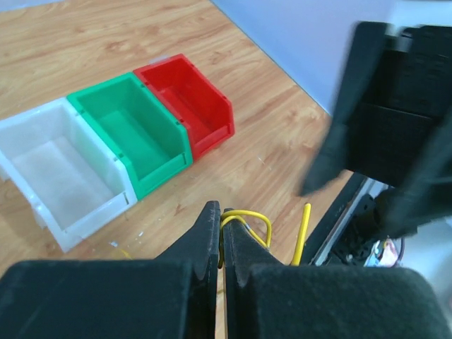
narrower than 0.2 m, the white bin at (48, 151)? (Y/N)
Y.

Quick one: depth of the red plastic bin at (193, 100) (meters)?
About 0.613 m.

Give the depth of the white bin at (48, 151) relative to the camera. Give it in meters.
About 0.472 m.

